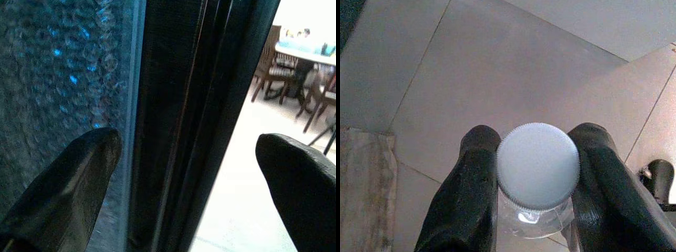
Which one is more distant from the lens: the white cap at (537, 165) or point (351, 221)?
point (351, 221)
How far does point (549, 251) lie from the point of view of this shot? (in cm)
67.1 centimeters
Estimate depth: point (362, 226). (in cm)
70.2 centimeters
I'm wondering how far point (417, 55) is from the white cap at (537, 165). (in cm)
69.0 centimeters
Distance of point (417, 55) from the lens? (in cm)
68.7 centimeters
From where this photo was taken, how far away is point (373, 148)? (in cm)
69.4 centimeters
what depth is point (508, 101) at
(in cm)
66.2 centimeters
